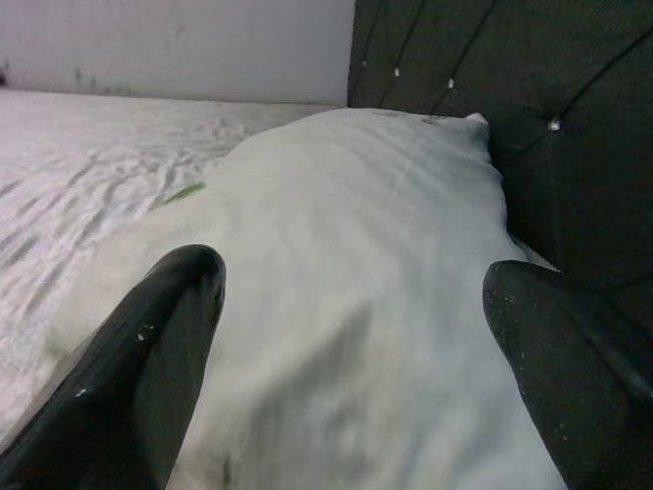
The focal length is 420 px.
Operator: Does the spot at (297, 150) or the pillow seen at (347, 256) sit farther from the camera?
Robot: spot at (297, 150)
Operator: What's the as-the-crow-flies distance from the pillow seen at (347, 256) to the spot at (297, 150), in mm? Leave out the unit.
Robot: 146
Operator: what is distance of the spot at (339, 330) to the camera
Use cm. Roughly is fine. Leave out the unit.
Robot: 22
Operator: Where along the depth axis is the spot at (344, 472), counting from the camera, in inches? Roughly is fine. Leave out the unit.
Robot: 8
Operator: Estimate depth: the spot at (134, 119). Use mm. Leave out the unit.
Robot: 1044
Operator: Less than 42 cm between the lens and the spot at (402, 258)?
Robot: Yes.
